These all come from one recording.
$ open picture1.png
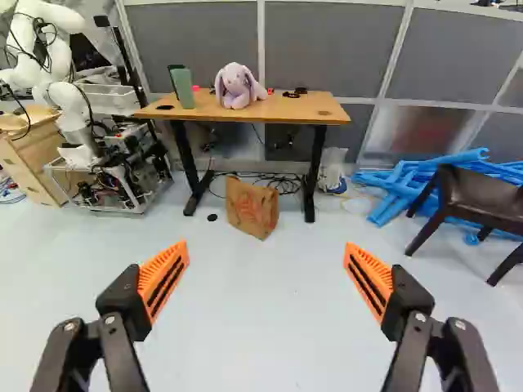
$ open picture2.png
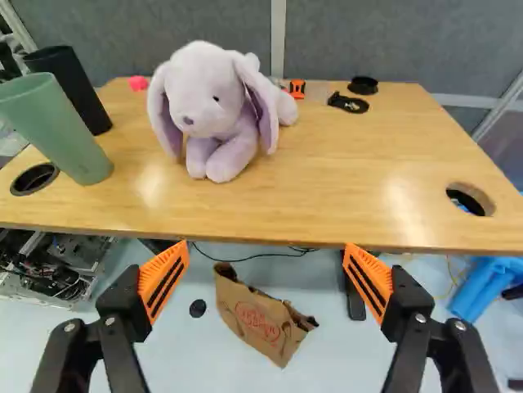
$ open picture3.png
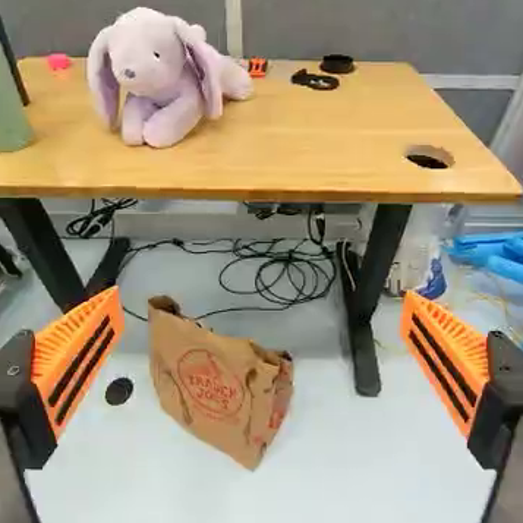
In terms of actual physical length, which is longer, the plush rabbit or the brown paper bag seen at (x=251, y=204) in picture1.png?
brown paper bag
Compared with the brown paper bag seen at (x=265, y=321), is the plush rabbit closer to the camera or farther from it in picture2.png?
closer
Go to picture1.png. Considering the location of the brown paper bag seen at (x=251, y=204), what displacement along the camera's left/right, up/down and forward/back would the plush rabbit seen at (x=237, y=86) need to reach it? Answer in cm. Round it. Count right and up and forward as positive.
(4, -58, 27)
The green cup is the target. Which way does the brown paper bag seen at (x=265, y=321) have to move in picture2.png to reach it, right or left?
left
